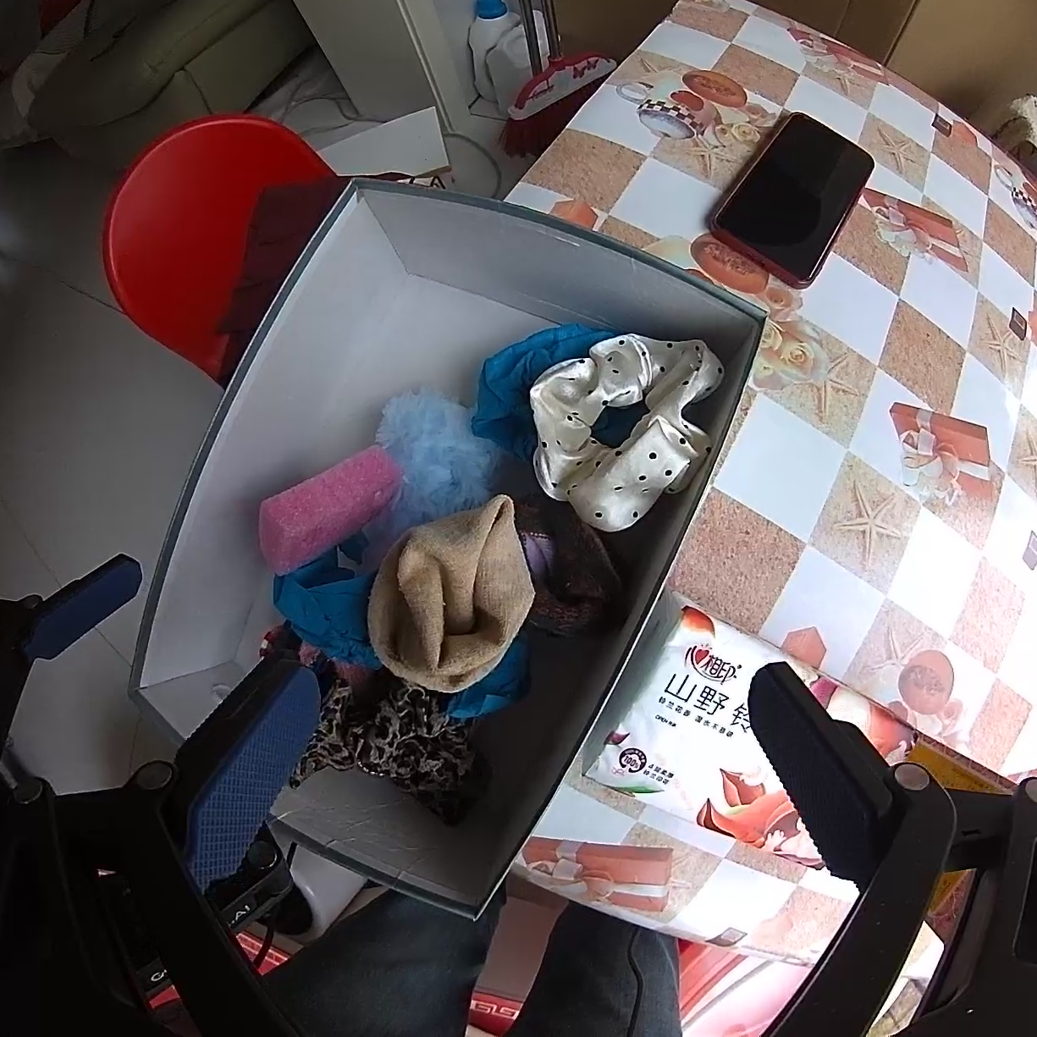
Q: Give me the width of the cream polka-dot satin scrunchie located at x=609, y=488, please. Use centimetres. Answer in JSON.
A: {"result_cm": 6.9}
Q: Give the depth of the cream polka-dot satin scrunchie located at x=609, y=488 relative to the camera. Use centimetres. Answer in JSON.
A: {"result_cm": 19.3}
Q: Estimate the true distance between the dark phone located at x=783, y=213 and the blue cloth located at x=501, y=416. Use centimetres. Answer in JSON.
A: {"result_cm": 23.4}
